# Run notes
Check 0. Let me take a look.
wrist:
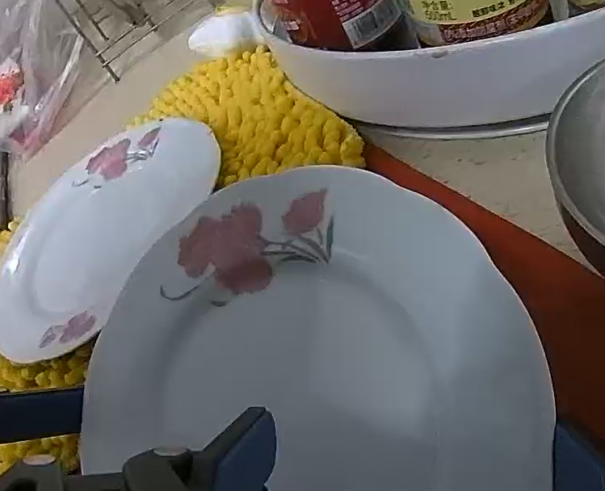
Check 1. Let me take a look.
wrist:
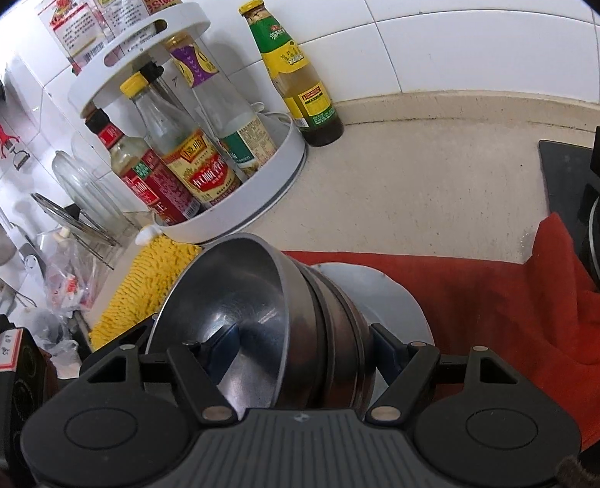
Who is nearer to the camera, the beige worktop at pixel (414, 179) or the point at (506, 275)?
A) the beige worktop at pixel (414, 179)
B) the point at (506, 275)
B)

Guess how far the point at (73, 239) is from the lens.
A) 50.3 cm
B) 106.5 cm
A)

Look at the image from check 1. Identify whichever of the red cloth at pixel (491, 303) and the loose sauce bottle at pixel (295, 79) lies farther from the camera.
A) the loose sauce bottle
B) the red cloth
A)

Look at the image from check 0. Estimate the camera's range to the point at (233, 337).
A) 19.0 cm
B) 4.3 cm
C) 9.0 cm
A)

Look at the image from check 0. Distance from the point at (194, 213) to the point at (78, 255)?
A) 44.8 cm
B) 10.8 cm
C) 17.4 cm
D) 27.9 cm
C)

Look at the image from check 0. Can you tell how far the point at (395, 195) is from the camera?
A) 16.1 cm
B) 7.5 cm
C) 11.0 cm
A)

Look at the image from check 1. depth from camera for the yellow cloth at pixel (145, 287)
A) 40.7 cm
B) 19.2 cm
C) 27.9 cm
A)

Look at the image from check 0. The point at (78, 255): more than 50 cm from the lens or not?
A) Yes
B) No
B)

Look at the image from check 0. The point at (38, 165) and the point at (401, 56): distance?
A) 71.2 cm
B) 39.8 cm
B)

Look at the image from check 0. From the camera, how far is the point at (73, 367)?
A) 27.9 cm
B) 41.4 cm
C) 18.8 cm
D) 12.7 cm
A)

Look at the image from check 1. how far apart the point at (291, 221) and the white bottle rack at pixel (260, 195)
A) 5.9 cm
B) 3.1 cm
A)

